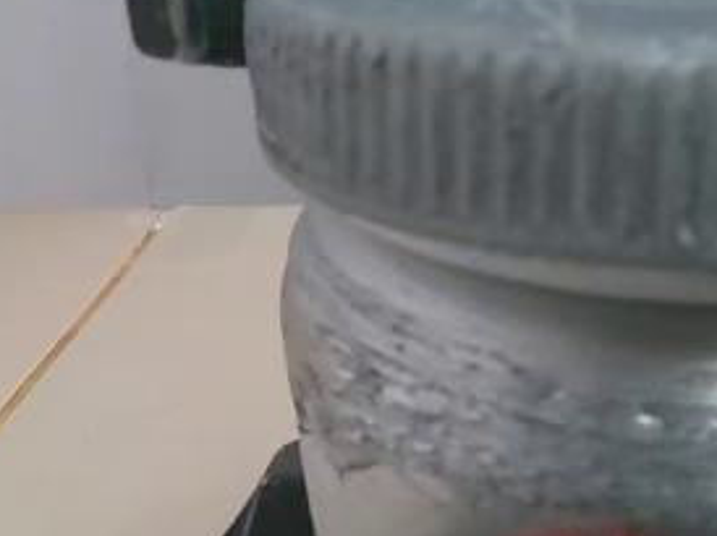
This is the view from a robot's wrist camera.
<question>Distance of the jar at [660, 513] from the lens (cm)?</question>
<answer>Close to 5.0 cm.</answer>
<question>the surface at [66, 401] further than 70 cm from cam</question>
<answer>no</answer>
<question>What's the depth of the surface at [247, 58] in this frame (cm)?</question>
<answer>That's 5.9 cm.</answer>
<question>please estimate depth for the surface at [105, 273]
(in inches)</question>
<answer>Roughly 21.6 in from the viewpoint.</answer>
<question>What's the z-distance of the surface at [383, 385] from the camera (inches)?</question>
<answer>The depth is 2.2 in.</answer>
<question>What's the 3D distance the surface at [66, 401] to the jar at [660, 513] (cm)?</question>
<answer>My estimate is 40.8 cm.</answer>
